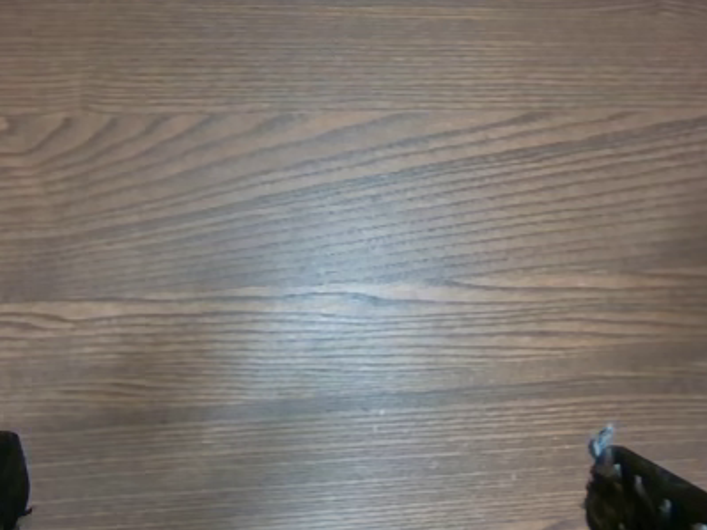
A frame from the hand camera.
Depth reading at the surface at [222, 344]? 36.6cm
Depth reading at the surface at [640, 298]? 42.3cm
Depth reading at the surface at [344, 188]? 39.6cm
